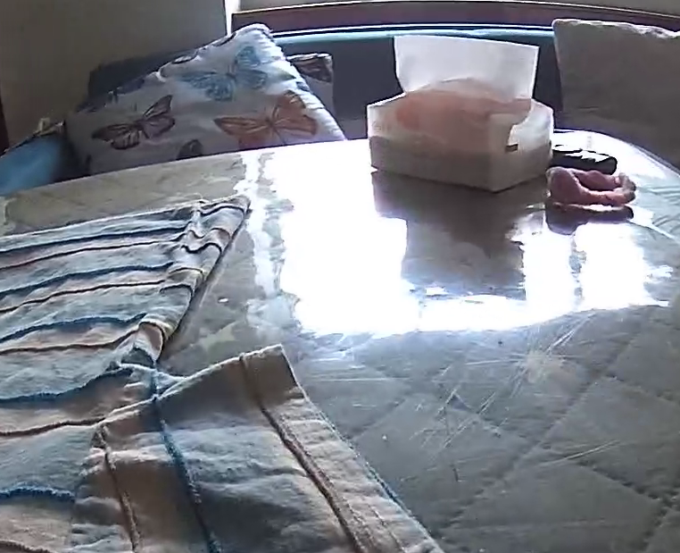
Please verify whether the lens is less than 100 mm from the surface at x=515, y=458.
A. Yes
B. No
B. No
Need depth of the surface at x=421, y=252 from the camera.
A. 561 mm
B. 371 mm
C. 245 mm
B. 371 mm
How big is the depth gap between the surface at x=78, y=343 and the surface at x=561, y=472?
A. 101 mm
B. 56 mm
A. 101 mm
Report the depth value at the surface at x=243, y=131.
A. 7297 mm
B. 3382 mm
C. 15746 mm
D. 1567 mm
D. 1567 mm
